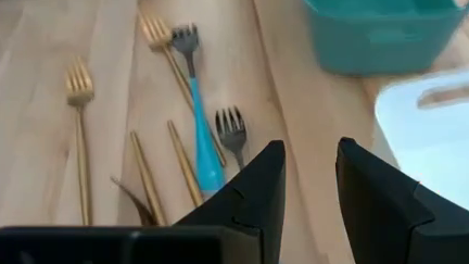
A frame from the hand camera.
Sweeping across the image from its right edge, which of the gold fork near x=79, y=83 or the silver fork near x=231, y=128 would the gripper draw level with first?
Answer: the silver fork
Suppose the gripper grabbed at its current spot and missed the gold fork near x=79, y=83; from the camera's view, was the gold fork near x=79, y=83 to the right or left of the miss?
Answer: left
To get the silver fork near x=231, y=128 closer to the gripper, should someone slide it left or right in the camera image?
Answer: right
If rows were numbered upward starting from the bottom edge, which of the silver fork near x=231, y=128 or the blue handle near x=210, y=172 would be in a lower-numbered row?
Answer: the blue handle
